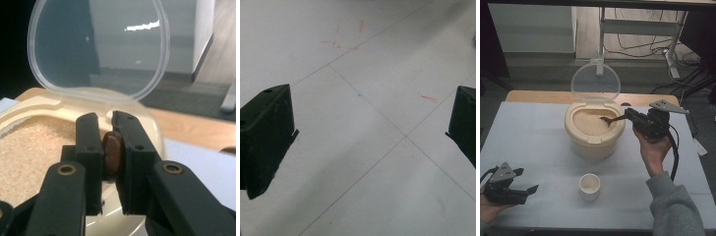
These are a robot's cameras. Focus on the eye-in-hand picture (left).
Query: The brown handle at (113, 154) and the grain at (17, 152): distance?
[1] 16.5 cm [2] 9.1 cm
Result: [1]
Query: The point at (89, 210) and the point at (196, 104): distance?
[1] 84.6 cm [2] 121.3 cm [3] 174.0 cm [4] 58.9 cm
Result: [3]
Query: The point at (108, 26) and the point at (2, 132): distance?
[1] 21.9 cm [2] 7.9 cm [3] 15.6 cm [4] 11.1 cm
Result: [3]
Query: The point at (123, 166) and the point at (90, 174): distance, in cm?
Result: 1.3 cm
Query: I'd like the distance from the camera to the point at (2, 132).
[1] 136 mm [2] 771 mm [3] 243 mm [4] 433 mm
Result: [3]
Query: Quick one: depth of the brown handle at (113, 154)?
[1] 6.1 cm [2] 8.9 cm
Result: [2]
